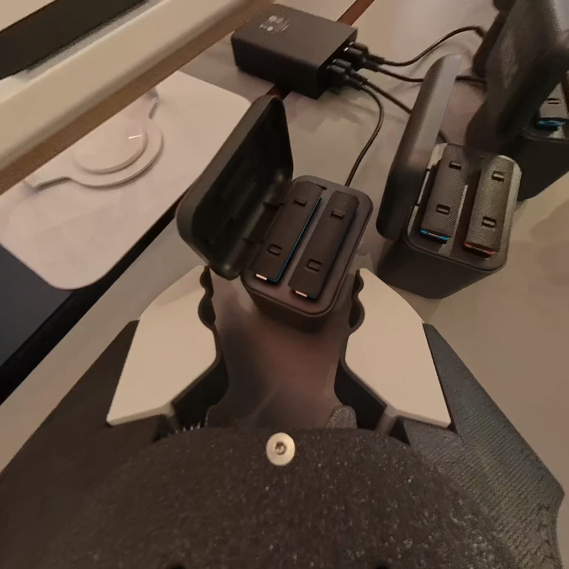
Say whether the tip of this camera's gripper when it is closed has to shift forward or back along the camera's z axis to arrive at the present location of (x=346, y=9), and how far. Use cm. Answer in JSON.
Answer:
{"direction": "forward", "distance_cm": 13.4}

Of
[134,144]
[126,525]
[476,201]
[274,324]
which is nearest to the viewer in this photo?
[126,525]

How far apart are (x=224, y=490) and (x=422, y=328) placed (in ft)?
0.252

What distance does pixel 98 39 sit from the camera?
80 millimetres

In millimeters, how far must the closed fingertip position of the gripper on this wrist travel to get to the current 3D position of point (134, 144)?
179

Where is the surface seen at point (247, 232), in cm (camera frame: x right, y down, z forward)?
(-1.9, -2.6, 12.1)

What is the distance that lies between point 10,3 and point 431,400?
0.171m

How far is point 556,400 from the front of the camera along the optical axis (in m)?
0.132

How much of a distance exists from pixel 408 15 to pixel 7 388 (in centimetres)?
49.7

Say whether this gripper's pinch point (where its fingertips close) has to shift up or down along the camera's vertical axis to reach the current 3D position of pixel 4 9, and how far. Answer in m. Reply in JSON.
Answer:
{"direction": "up", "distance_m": 0.076}

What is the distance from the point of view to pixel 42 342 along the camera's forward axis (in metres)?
0.162

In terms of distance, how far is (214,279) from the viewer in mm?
169

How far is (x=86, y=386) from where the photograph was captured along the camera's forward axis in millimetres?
64

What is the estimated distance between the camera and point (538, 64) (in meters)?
0.111

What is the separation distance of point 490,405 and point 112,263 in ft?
0.709

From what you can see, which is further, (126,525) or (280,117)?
(280,117)

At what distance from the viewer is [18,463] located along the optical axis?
131 mm

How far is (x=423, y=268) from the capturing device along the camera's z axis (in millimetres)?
128

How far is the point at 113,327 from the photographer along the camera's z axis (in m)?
0.160

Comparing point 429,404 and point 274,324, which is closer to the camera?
point 429,404

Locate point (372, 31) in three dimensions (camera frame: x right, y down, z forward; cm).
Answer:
(9.6, -27.6, 26.1)

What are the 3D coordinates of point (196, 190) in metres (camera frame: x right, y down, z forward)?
(-0.031, -0.034, 0.086)

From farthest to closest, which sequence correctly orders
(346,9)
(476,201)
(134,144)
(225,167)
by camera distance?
(346,9), (134,144), (476,201), (225,167)

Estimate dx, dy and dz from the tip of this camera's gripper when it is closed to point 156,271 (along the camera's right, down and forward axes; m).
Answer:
(-0.092, 0.000, 0.030)

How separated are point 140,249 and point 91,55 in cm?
12.5

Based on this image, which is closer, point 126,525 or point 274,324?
point 126,525

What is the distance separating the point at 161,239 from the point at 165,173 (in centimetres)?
6.2
